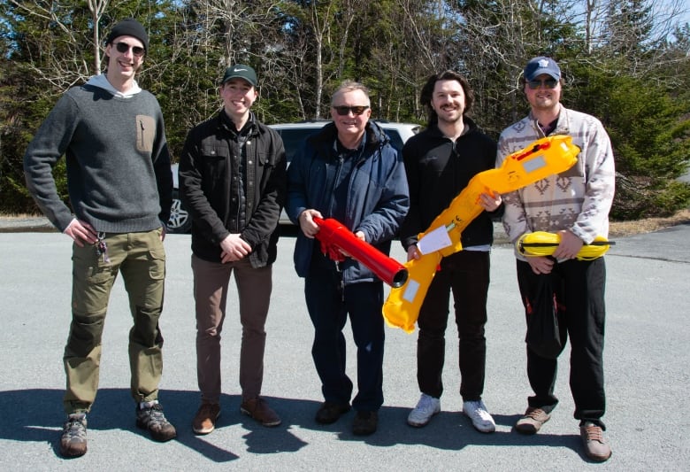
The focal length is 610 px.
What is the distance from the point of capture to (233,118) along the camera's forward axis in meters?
3.57

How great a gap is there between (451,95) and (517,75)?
12.1m

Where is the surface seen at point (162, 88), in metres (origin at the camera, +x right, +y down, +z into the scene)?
(-5.51, -4.43, 18.52)

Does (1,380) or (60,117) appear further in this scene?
(1,380)

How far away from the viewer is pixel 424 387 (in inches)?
147

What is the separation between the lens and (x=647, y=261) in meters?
8.44

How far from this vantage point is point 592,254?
10.7ft

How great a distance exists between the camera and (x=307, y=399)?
157 inches

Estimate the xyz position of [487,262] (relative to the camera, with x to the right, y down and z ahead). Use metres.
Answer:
(0.84, 0.16, 3.62)

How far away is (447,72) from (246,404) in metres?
2.32

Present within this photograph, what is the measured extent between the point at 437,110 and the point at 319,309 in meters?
1.36

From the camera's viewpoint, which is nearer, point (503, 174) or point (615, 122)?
point (503, 174)

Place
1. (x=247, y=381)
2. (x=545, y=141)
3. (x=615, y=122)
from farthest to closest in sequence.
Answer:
(x=615, y=122) → (x=247, y=381) → (x=545, y=141)

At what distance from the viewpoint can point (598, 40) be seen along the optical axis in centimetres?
1427

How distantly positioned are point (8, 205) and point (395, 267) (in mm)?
17479

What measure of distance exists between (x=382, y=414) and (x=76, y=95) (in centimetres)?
254

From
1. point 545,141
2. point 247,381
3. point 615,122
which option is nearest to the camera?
point 545,141

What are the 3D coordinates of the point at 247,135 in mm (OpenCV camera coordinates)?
(-573, -585, 3596)

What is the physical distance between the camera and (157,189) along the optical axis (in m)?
3.61

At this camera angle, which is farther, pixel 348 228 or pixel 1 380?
pixel 1 380

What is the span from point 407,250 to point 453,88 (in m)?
0.97

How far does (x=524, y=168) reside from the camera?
3.12 m

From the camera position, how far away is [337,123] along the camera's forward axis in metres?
3.55
